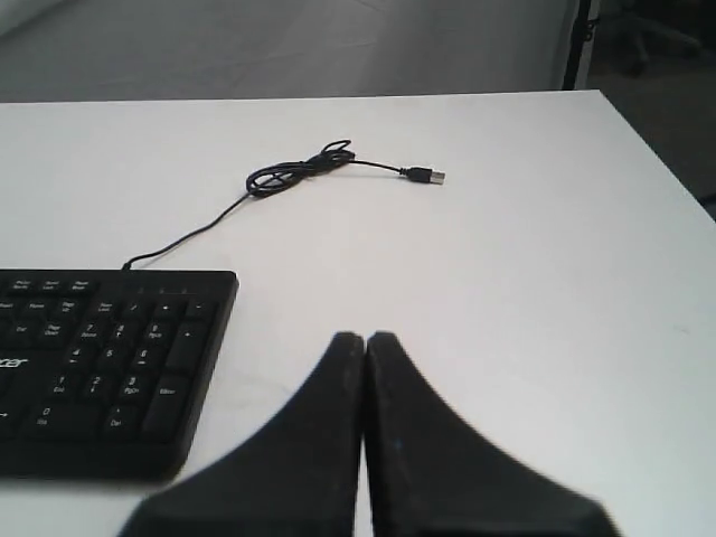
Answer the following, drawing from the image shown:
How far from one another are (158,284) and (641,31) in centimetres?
304.4

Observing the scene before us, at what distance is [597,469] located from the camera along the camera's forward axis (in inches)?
11.09

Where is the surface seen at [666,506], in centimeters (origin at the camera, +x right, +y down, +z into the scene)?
(14.8, 12.5, 26.7)

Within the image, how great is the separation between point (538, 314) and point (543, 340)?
23 mm

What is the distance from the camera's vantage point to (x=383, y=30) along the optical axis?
1.043 m

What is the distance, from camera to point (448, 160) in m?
0.531

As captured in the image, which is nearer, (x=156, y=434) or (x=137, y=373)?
(x=156, y=434)

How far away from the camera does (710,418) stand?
12.01 inches

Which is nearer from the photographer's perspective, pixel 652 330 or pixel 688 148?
pixel 652 330

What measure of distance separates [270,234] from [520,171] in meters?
0.240

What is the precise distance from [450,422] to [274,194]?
16.62 inches

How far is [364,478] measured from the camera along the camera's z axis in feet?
0.347

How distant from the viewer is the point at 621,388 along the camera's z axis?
0.321m

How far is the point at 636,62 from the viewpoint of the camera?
2649 mm

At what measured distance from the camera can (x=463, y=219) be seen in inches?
17.85

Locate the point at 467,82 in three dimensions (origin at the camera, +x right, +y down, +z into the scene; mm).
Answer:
(217, -325, 1095)

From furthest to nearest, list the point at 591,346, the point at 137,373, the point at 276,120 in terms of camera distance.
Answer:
the point at 276,120 → the point at 591,346 → the point at 137,373

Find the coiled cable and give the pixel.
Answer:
(298, 173)
